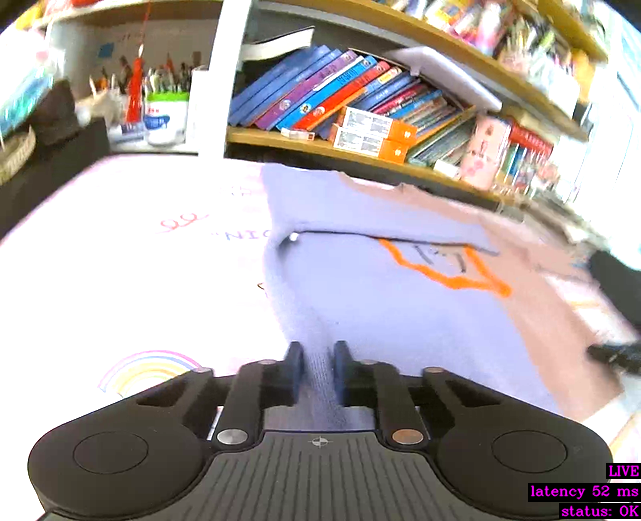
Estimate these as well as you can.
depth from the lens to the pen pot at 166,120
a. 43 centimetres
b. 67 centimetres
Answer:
a
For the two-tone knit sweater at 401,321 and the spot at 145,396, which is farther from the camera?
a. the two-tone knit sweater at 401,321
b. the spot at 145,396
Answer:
a
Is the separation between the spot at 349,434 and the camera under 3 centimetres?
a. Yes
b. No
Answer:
b
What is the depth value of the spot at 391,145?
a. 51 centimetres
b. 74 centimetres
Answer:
a
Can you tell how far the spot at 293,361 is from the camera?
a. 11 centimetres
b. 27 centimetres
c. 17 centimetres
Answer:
a
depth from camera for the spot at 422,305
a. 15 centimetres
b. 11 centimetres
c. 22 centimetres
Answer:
c
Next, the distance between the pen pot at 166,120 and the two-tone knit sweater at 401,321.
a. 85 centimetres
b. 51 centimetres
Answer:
b
